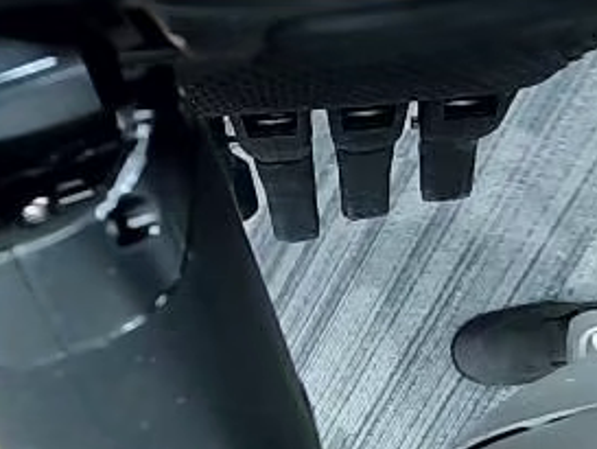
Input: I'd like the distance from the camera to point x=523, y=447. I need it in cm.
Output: 10.6 cm
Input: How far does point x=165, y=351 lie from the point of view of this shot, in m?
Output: 0.060 m
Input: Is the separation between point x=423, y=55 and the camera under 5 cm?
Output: nope
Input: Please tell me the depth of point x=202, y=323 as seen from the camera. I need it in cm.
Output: 6.2 cm
